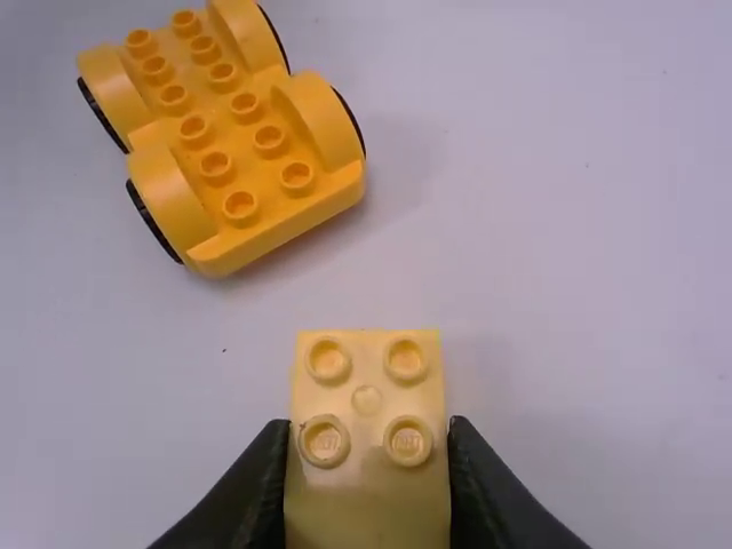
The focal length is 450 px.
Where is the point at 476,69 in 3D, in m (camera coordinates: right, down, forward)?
(0.039, -0.076, 0.162)

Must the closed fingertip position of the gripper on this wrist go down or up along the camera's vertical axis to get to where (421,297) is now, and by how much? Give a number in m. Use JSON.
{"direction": "up", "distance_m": 0.030}

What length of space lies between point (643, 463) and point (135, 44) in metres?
0.182

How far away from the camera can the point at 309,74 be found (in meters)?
0.120

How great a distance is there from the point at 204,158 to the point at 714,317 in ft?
0.456

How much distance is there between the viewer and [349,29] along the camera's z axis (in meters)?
0.177

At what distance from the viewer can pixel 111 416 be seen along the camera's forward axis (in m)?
0.113

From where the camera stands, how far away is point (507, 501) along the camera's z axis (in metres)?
0.061

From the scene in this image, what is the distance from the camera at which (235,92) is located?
5.28 inches

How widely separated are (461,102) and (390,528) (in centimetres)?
13.3

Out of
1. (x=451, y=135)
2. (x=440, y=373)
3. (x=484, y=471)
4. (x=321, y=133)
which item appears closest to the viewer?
(x=484, y=471)

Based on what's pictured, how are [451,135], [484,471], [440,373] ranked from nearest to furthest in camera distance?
[484,471] < [440,373] < [451,135]

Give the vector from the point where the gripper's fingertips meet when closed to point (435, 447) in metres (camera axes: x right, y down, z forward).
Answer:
(0.012, -0.003, -0.010)

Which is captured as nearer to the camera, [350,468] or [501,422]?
[350,468]

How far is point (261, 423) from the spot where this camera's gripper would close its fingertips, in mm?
31

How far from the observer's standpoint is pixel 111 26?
0.619 ft

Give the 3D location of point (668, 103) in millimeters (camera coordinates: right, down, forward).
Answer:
(100, -59, 148)

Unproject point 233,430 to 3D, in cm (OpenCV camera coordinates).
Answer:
(-3.3, 3.7, 11.0)

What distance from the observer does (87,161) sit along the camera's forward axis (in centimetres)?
15.4

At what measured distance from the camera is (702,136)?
14.1 cm

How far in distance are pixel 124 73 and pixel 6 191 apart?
64mm

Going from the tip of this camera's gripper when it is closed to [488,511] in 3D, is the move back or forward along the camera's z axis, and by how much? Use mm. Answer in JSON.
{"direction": "back", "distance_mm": 33}

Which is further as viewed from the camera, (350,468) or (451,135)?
(451,135)

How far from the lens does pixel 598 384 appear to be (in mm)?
109

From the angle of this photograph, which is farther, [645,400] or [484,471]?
[645,400]

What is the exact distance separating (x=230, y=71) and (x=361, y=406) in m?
0.110

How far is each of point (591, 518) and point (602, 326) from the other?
46mm
